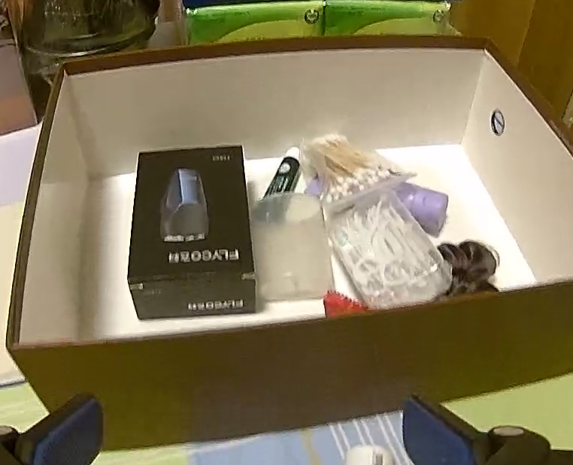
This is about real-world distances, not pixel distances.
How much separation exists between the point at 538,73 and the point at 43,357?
1.03 meters

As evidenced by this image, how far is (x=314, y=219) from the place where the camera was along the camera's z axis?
1.401 ft

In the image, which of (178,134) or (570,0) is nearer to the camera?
(178,134)

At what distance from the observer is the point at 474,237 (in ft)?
1.42

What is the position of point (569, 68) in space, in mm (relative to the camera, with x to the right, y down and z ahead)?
(575, -337, 1000)

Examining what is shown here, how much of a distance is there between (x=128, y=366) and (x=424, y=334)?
136 mm

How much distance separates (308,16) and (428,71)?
13.8cm

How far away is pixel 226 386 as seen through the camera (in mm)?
259

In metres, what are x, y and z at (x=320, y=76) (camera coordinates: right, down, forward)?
(0.027, -0.122, 0.426)

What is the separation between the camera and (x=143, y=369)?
235mm

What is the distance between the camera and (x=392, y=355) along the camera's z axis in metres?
0.27

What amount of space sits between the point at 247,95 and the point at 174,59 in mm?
66

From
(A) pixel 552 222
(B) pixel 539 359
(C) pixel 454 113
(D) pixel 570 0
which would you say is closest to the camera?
(B) pixel 539 359

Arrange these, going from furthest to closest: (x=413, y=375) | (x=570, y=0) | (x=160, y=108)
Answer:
(x=570, y=0), (x=160, y=108), (x=413, y=375)

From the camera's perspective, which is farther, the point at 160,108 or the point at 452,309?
the point at 160,108

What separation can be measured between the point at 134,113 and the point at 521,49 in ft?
2.54

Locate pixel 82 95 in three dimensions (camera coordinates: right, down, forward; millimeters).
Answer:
(-153, -106, 396)

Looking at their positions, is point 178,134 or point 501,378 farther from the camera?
point 178,134

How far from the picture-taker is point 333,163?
0.43 metres

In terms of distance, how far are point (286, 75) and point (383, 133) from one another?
0.356ft

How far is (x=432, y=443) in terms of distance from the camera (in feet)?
0.40

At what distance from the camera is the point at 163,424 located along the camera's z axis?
0.918 ft

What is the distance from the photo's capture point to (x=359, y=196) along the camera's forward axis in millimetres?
397
